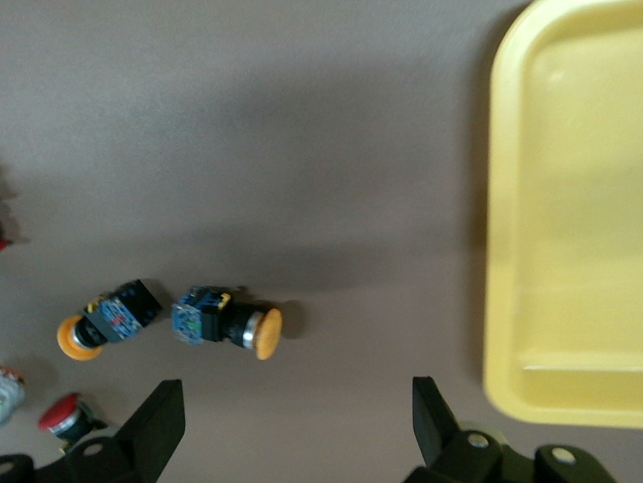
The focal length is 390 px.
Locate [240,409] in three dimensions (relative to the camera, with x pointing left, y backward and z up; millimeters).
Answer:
(77, -357, -153)

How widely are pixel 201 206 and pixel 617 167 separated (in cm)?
26.0

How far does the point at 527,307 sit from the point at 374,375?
0.415ft

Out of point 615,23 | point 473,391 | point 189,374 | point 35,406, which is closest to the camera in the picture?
point 615,23

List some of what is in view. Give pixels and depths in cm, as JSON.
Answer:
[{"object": "yellow tray", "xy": [563, 212], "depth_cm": 23.3}]

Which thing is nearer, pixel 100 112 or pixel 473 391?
pixel 100 112

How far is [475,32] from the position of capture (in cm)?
20.2

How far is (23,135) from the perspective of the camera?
0.277 metres

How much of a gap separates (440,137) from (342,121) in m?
0.059

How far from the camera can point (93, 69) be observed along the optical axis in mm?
248

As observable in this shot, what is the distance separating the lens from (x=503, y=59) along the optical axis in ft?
0.601

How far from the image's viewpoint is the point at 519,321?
0.268m

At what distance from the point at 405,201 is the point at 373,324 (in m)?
0.099

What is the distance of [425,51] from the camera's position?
210mm

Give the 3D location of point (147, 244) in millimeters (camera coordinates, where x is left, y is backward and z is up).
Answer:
(136, -298, -1)

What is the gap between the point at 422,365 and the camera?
299 millimetres

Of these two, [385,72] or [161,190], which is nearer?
[385,72]

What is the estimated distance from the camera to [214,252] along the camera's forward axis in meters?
0.291
